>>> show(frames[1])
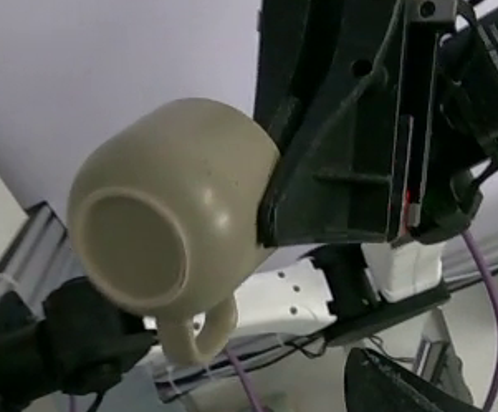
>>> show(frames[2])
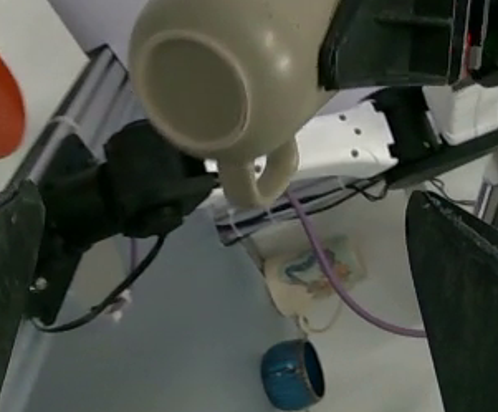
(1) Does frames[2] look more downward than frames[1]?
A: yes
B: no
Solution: A
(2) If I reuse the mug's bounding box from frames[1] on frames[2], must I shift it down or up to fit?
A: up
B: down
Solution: A
